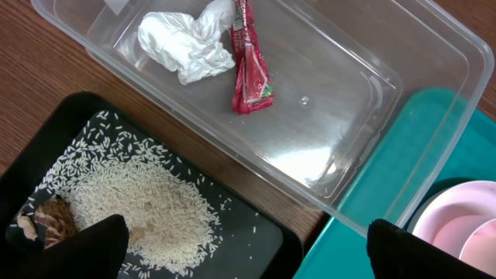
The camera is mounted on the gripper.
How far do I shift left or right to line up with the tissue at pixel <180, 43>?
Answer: 2.4 inches left
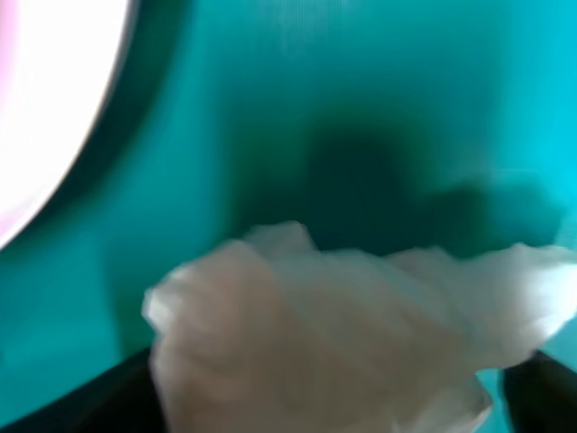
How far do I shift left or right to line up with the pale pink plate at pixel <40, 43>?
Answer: 2.4 inches left
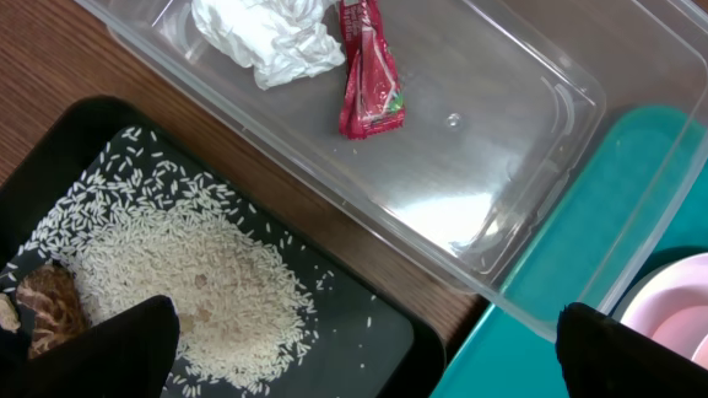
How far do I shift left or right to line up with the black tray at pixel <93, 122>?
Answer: 6.6 inches left
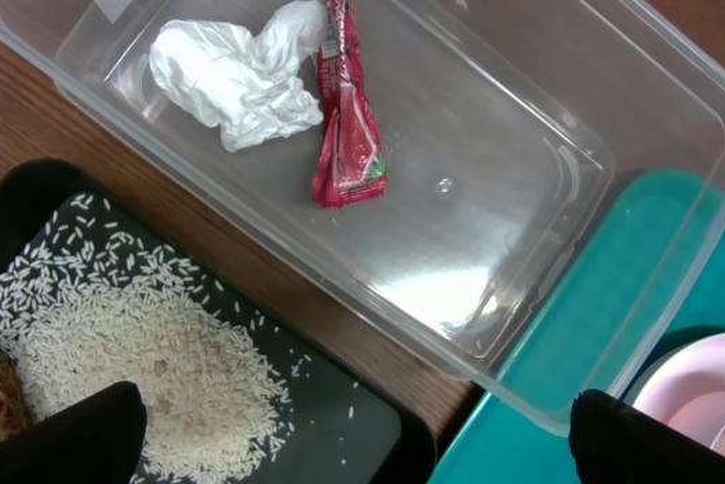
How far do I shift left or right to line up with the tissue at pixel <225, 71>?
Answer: 2.6 inches left
